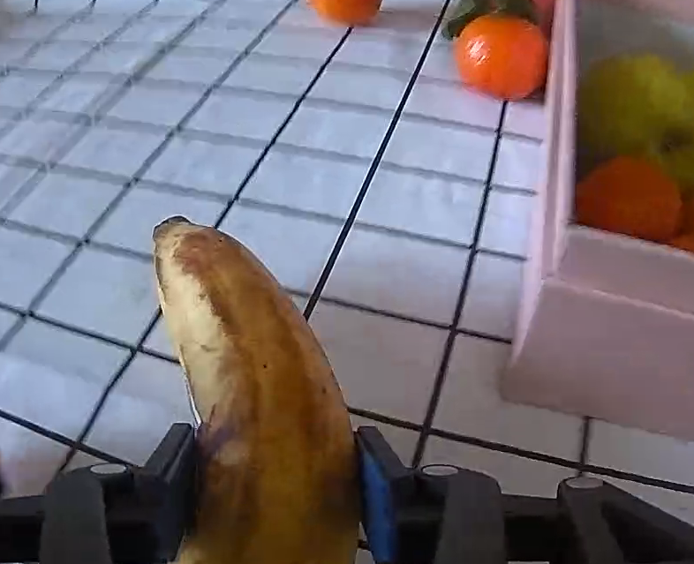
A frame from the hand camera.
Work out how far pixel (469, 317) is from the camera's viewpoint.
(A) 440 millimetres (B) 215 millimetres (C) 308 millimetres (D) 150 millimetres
B
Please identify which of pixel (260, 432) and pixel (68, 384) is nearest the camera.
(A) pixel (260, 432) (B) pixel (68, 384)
A
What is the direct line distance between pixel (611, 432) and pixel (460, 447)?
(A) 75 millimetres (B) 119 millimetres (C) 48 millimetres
C
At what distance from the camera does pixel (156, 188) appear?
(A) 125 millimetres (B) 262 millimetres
B
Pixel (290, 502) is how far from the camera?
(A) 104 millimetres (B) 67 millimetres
A
